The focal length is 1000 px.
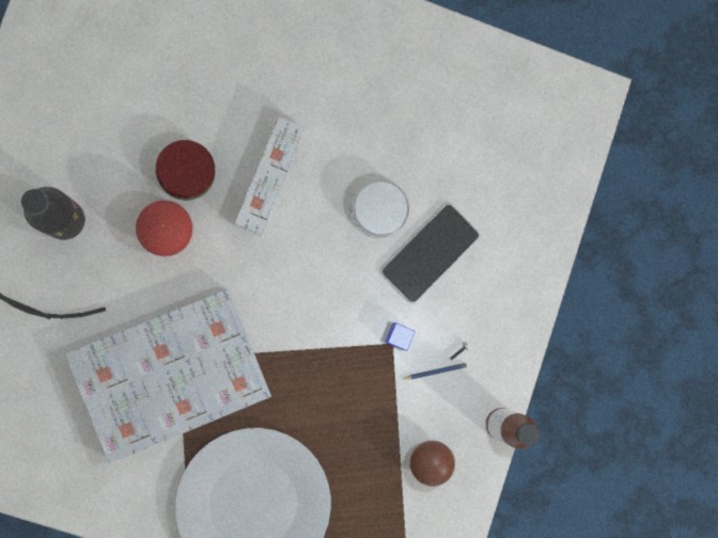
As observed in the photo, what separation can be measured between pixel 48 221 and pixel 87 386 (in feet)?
0.86

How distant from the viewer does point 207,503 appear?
1.44 meters

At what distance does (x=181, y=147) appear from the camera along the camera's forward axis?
56.12 inches

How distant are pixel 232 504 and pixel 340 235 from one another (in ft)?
1.39

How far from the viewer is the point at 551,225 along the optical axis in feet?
5.03

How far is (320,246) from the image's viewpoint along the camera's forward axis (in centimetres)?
148.2

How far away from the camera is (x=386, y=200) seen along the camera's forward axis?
1.46 metres

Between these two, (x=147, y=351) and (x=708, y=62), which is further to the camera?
(x=708, y=62)

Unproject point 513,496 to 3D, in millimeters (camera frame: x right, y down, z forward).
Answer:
(356, 525, 2291)

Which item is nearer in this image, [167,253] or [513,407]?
[167,253]

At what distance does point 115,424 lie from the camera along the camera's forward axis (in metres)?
1.40

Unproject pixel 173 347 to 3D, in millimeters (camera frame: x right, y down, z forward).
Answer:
(-264, 112, 1417)

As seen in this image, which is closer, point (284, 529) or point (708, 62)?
point (284, 529)

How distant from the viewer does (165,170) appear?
1.42 metres

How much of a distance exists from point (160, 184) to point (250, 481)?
0.45 m

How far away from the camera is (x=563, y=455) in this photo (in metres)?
2.31

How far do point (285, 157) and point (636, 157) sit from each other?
120.8cm
